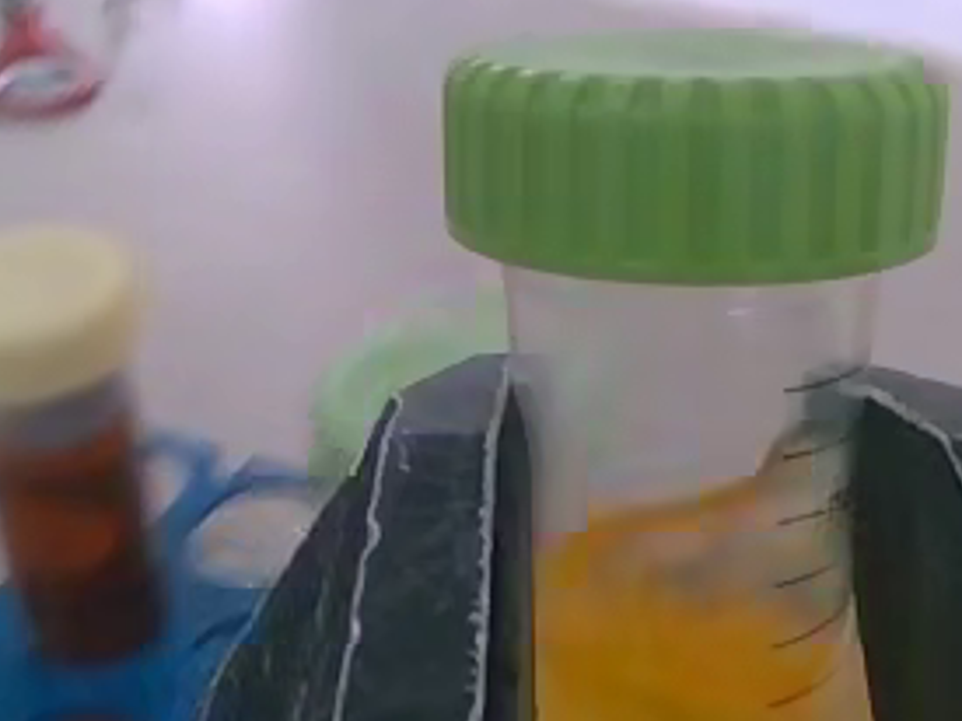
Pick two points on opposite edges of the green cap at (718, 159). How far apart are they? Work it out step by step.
Physical size: about 3.2 cm
Edge pixels: (446, 159), (942, 159)
Size in pixels = 942 - 446 = 496 px
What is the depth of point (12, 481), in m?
0.215
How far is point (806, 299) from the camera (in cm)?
8.8
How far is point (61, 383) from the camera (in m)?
0.206
